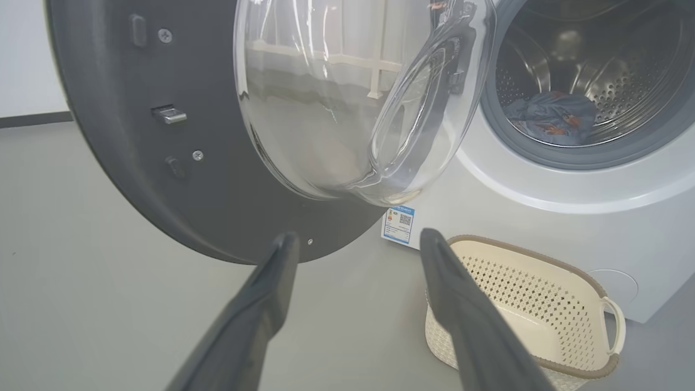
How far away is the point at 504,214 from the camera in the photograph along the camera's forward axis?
554 mm

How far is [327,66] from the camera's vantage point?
22.4 centimetres

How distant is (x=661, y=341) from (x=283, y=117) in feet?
2.58

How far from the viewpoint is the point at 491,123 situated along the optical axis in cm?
49.7

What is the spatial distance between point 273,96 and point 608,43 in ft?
2.45

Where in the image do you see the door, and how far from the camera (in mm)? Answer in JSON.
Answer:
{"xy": [130, 128], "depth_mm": 173}

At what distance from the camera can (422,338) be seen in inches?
21.84

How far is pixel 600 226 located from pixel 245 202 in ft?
1.84

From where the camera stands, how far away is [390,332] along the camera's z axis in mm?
562

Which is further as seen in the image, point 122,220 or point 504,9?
point 122,220

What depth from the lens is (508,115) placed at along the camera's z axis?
0.66 meters

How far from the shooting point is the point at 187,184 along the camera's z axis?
0.21m

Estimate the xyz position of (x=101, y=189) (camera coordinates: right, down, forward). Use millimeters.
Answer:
(-716, -18, 915)

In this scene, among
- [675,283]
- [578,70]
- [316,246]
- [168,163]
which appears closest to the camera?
[168,163]

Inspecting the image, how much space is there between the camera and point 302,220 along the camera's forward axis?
32.0 centimetres

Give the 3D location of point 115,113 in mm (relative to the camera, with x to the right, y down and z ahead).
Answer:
(-124, -44, 166)

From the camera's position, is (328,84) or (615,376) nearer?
(328,84)

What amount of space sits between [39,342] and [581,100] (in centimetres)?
113.4
